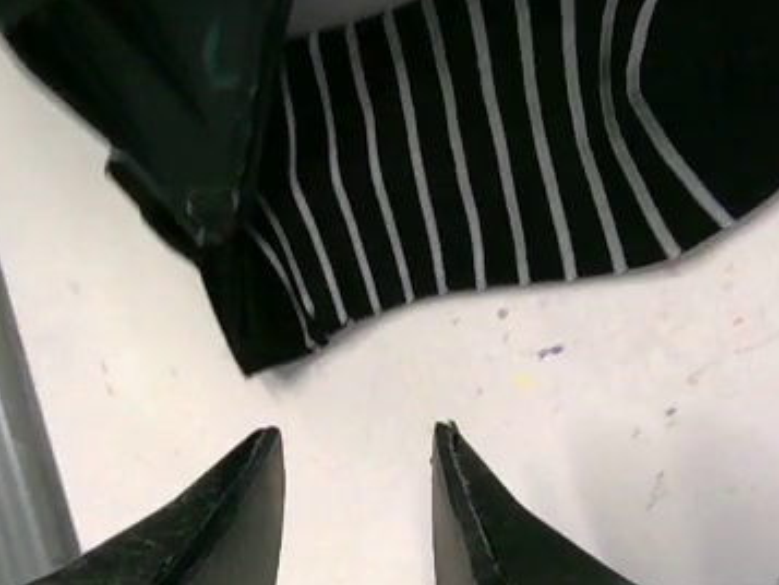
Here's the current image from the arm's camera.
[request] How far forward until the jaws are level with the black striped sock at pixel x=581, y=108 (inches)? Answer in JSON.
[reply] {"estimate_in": 3.9}
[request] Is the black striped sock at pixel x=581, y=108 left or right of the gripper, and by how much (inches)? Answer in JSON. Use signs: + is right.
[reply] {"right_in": 2.1}
